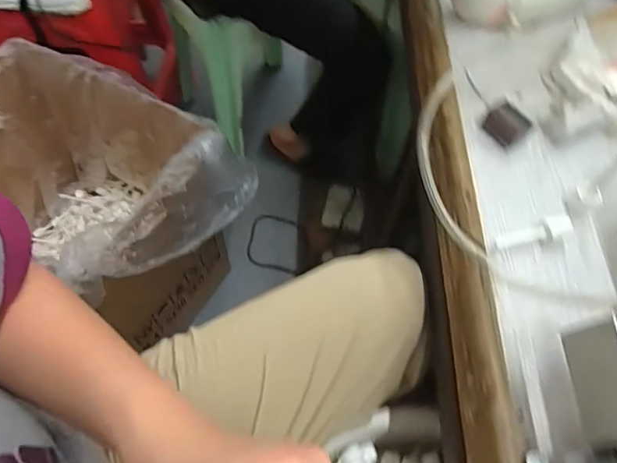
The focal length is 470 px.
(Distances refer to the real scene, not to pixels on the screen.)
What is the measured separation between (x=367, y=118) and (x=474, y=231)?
2.353 feet

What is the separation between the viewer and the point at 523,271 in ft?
1.187

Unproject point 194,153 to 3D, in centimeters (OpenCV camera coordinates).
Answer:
(-17.7, -12.1, 72.2)

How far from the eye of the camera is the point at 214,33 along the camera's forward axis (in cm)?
97.8

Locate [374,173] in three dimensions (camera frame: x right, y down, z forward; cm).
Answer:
(15.7, -14.0, 111.5)

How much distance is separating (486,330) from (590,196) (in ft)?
0.484

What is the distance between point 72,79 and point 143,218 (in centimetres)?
36.9

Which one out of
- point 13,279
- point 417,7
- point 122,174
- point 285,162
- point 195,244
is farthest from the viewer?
point 285,162

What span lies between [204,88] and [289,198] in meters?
0.370

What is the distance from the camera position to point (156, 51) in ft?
4.538

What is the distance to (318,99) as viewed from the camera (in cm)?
106.1

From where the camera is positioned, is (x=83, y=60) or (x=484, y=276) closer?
(x=484, y=276)

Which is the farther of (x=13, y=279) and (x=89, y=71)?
(x=89, y=71)

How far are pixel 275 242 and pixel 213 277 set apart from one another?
22.3cm

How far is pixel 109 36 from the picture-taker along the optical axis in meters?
0.983

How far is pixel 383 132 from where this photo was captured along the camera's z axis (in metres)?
1.039

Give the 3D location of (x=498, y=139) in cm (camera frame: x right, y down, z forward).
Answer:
(17.7, -8.6, 43.3)

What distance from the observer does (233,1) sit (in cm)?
89.3

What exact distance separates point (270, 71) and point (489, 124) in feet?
3.654

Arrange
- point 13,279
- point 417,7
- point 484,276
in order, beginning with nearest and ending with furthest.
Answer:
point 13,279 < point 484,276 < point 417,7

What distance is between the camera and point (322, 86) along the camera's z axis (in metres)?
1.032

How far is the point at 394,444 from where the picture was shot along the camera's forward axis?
19.49 inches

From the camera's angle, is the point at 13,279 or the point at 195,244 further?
the point at 195,244
